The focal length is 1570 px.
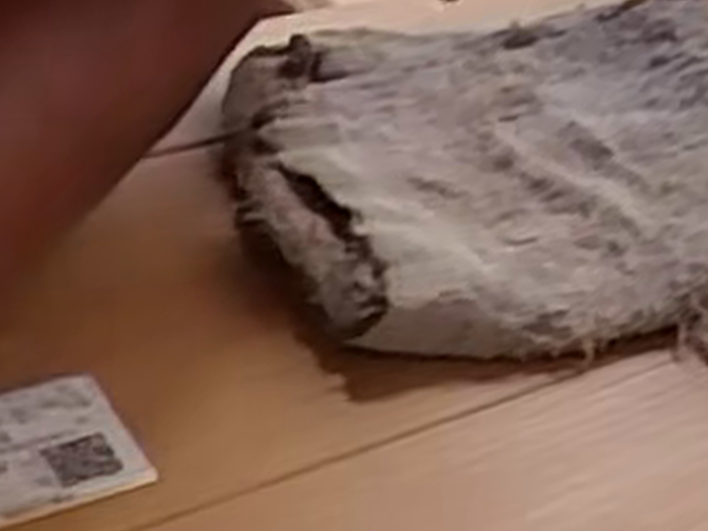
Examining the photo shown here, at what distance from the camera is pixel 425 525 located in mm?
321

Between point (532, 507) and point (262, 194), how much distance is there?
0.399 ft

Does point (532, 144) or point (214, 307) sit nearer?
point (214, 307)

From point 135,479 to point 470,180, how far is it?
0.138 m

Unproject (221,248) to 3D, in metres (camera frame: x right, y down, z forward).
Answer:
(-0.033, -0.004, 0.398)

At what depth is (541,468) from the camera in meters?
0.338

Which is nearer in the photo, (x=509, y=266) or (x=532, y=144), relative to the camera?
(x=509, y=266)

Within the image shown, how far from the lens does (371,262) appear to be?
1.203 feet

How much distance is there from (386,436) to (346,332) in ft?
0.105

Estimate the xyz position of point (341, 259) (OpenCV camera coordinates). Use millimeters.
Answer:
(-3, -1, 373)

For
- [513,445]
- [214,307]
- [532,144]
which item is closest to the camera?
[513,445]

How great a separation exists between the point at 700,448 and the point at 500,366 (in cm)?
4.9

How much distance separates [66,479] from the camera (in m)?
0.325

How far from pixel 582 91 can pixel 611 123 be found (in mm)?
18

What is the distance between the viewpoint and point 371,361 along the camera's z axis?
0.359m

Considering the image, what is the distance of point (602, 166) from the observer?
16.92 inches

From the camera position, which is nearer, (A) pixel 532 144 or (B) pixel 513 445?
(B) pixel 513 445

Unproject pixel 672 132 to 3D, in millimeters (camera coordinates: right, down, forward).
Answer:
(90, -38, 441)

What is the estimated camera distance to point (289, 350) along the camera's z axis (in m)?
0.367

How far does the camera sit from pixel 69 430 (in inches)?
13.31

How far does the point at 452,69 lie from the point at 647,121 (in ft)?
0.191

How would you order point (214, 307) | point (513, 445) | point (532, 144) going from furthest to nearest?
point (532, 144) → point (214, 307) → point (513, 445)

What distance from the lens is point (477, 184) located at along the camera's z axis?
0.417m
